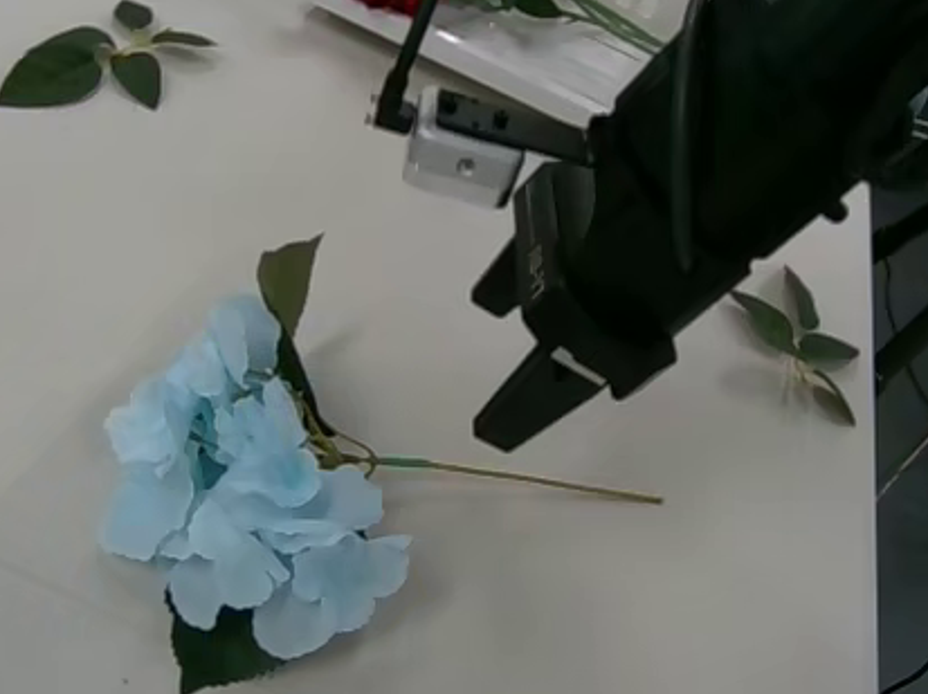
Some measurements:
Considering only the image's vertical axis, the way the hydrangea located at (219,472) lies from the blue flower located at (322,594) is up.
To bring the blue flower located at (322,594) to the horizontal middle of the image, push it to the right.
